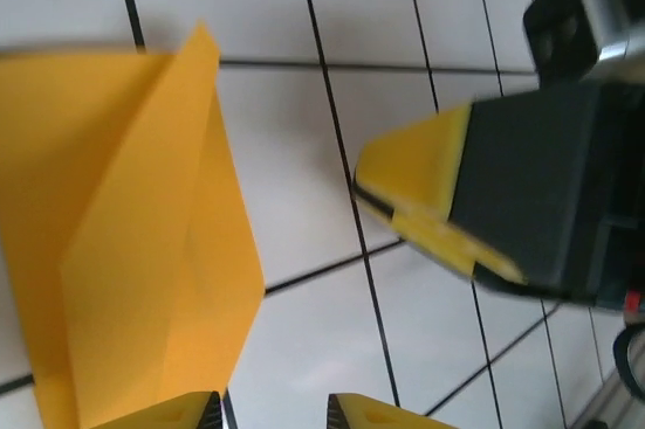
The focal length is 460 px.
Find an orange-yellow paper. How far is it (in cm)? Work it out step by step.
Pixel: (128, 244)
Opposite edges: (4, 251), (240, 194)
Span in the image = √((240 - 4)² + (251 - 194)²) = 243 px
Actual span ≈ 9.1 cm
Distance from the camera = focal length × actual span / span in the image = 460 × 9.1 / 243 = 17.2 cm
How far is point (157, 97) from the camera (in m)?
0.158
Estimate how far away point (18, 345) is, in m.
0.141
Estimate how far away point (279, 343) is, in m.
0.203
